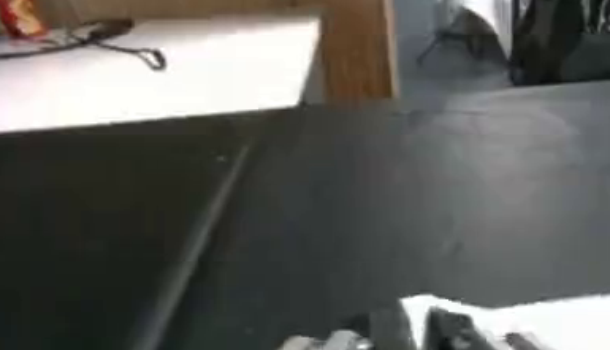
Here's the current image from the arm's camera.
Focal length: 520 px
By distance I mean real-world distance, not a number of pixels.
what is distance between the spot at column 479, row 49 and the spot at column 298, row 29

About 2717 millimetres.

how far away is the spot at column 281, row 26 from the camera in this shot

About 973 millimetres.

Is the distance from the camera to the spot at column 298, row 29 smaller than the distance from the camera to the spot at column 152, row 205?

No.

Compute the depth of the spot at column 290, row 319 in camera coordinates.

About 289 millimetres.

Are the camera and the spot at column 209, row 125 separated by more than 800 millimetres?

No.

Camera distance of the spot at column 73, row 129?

About 611 millimetres.

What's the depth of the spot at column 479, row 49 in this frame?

About 3330 millimetres.

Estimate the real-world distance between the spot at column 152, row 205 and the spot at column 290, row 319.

About 186 millimetres.

